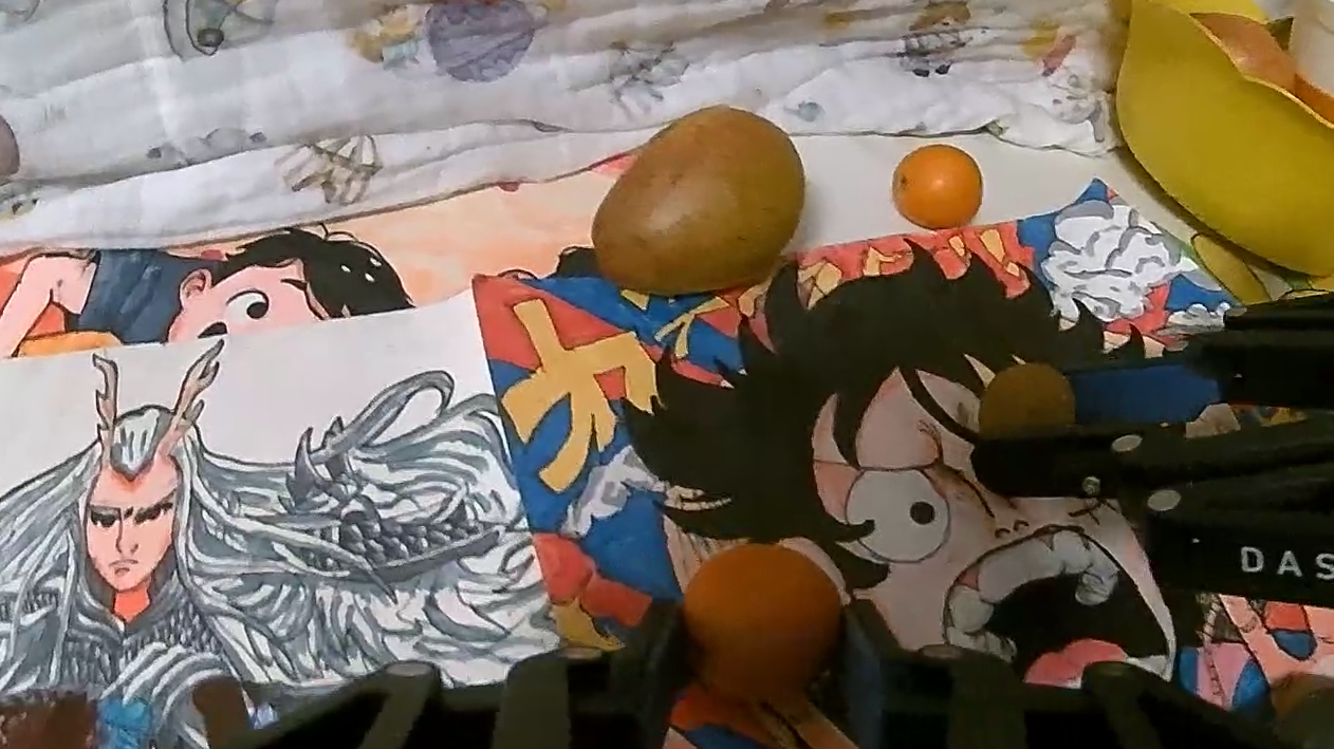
which is nearer, the small orange fruit at (939, 182) or the large brown fruit at (703, 214)
The large brown fruit.

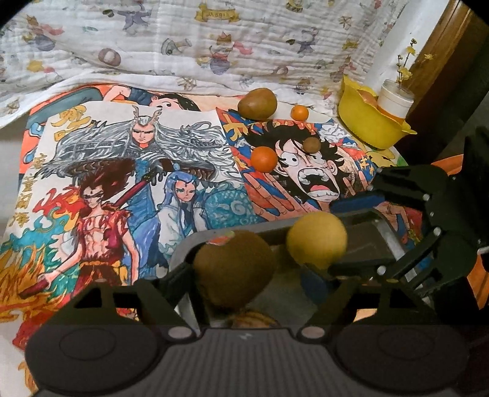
which is nearer, the small orange fruit at (263, 157) or the large brown fruit at (233, 272)
The large brown fruit.

